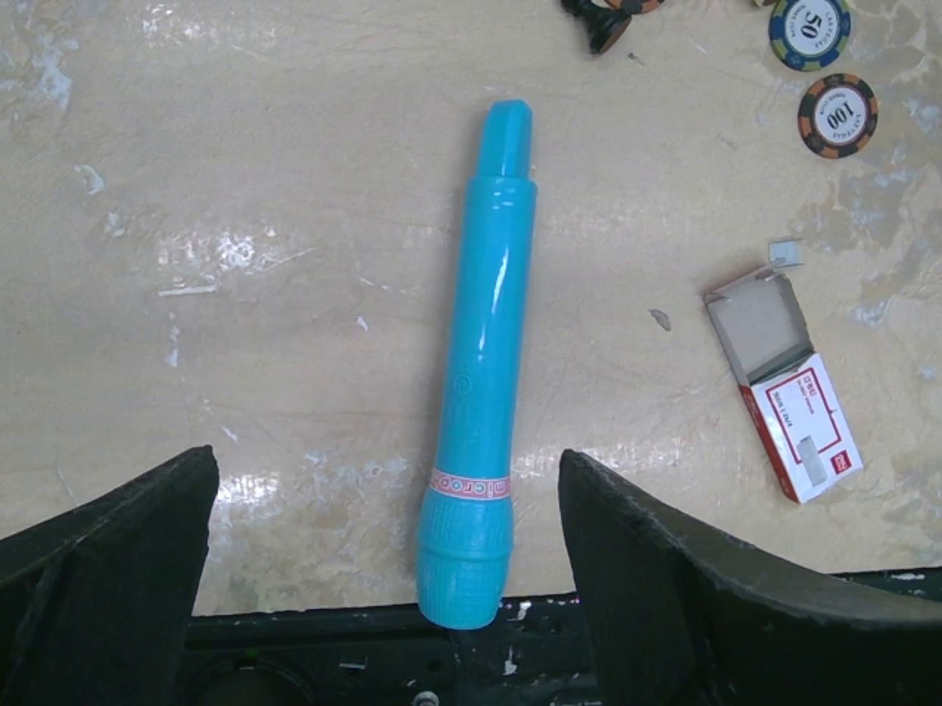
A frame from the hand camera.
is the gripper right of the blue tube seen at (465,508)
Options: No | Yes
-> No
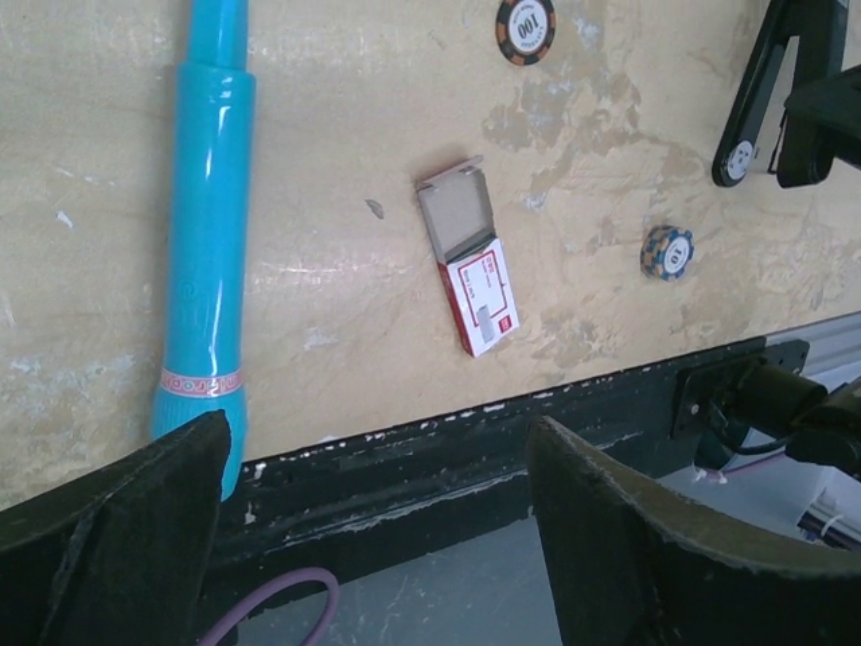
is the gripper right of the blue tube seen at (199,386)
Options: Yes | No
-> Yes
